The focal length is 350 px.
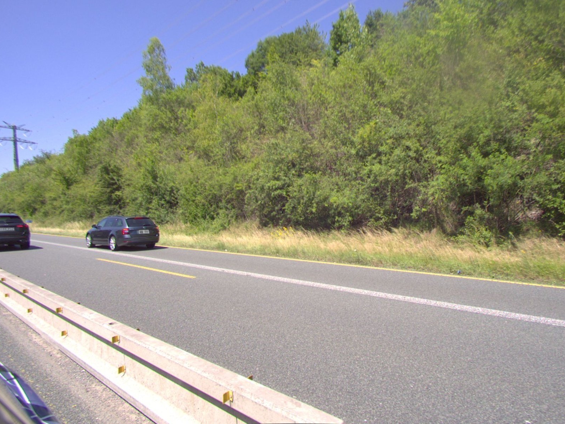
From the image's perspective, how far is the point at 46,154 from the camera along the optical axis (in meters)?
72.4

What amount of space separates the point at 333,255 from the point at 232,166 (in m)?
12.3

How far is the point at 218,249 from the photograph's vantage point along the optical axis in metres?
14.9

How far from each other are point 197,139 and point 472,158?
19.2m

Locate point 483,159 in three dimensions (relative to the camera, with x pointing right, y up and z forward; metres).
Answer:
(6.20, 1.55, 10.56)

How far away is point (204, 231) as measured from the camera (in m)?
19.8

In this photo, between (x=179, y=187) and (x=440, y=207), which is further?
(x=179, y=187)

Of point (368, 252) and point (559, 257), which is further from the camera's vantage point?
point (368, 252)

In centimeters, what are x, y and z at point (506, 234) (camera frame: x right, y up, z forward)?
(695, -68, 1063)

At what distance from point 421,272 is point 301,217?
8.47 meters

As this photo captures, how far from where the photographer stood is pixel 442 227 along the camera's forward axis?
473 inches

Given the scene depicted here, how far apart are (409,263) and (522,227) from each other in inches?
166

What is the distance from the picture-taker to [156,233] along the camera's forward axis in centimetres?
1341

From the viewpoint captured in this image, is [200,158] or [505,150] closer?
[505,150]

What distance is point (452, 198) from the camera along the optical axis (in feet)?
36.0

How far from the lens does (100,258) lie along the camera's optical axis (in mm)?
12758

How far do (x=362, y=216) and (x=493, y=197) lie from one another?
5109 mm

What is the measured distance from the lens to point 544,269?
7338mm

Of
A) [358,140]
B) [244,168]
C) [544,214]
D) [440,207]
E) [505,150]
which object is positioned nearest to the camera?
[544,214]

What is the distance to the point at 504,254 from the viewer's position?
27.0 ft

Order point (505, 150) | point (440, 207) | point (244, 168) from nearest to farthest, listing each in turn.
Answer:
point (505, 150) → point (440, 207) → point (244, 168)

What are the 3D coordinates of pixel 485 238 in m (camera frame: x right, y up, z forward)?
(6.03, -0.76, 10.21)

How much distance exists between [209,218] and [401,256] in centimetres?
1344
